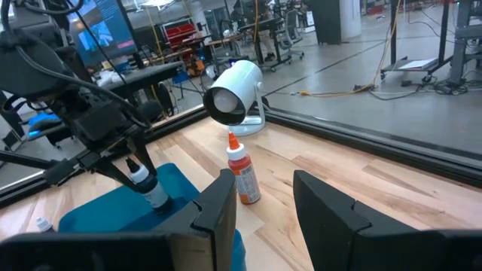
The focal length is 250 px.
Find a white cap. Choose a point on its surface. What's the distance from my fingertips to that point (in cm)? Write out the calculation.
Where the fingertips would meet: at (265, 178), depth: about 10.9 cm
White cap: at (236, 153), depth: about 35.6 cm
Ahead = object depth - fingertip depth = 35.6 - 10.9 = 24.7 cm
Right of the fingertips: about -1.8 cm
Down from the fingertips: about 0.6 cm
Distance = sqrt(ahead^2 + right^2 + down^2) = sqrt(24.7^2 + (-1.8)^2 + 0.6^2) = 24.8 cm
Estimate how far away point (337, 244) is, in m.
0.07
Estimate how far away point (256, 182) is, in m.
0.39
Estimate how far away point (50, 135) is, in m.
0.99
